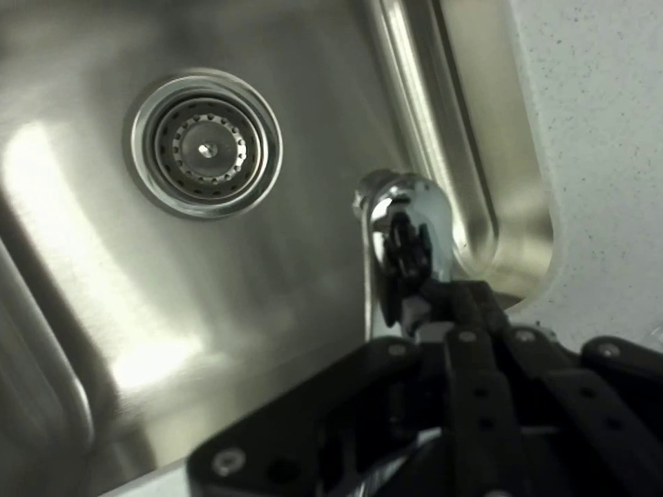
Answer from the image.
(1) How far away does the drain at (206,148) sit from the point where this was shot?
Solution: 41.8 cm
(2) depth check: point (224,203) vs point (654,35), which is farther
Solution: point (224,203)
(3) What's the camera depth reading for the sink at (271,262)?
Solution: 43.3 cm
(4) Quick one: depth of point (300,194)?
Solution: 42.9 cm
